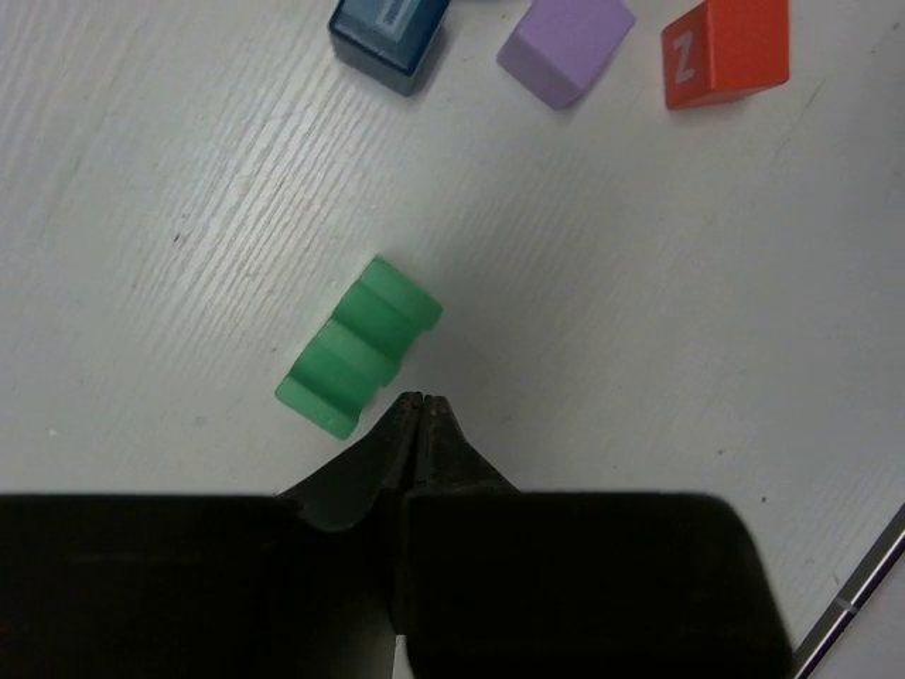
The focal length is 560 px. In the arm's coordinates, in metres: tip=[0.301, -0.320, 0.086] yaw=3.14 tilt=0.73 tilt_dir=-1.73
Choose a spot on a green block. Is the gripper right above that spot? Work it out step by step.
Green block: at (357, 354)
Where the gripper would land: (405, 357)
Error right in the image ≈ -0.018 m
Error up in the image ≈ 0.007 m
Image right, in the arm's axes = (cos(yaw), sin(yaw)) = (cos(3.14), sin(3.14)) = (-1.000, 0.002)
Image up, in the arm's axes = (-sin(yaw), cos(yaw)) = (-0.002, -1.000)
Move = error right × image right + error up × image up = -0.018 × (-1.000, 0.002) + 0.007 × (-0.002, -1.000) = (0.018, -0.007) m
New position = tip + move = (0.301, -0.320) + (0.018, -0.007) = (0.319, -0.327) m
Length of the move = √(0.018² + (-0.007)²) = 0.019 m
Lined up (within 0.02 m)? 0.019 < 0.02, so yes
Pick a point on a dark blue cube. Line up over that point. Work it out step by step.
Dark blue cube: at (385, 38)
Where the gripper would land: (405, 357)
Error right in the image ≈ -0.006 m
Error up in the image ≈ 0.107 m
Image right, in the arm's axes = (cos(yaw), sin(yaw)) = (cos(3.14), sin(3.14)) = (-1.000, 0.002)
Image up, in the arm's axes = (-sin(yaw), cos(yaw)) = (-0.002, -1.000)
Move = error right × image right + error up × image up = -0.006 × (-1.000, 0.002) + 0.107 × (-0.002, -1.000) = (0.006, -0.107) m
New position = tip + move = (0.301, -0.320) + (0.006, -0.107) = (0.307, -0.427) m
Length of the move = √(0.006² + (-0.107)²) = 0.107 m
Lined up already (within 0.02 m)? 0.107 ≥ 0.02, so no
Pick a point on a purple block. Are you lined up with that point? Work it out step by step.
Purple block: at (560, 48)
Where the gripper would land: (405, 357)
Error right in the image ≈ 0.050 m
Error up in the image ≈ 0.106 m
Image right, in the arm's axes = (cos(yaw), sin(yaw)) = (cos(3.14), sin(3.14)) = (-1.000, 0.002)
Image up, in the arm's axes = (-sin(yaw), cos(yaw)) = (-0.002, -1.000)
Move = error right × image right + error up × image up = 0.050 × (-1.000, 0.002) + 0.106 × (-0.002, -1.000) = (-0.050, -0.106) m
New position = tip + move = (0.301, -0.320) + (-0.050, -0.106) = (0.251, -0.426) m
Length of the move = √((-0.050)² + (-0.106)²) = 0.117 m
Lined up (within 0.02 m)? 0.117 ≥ 0.02, so no
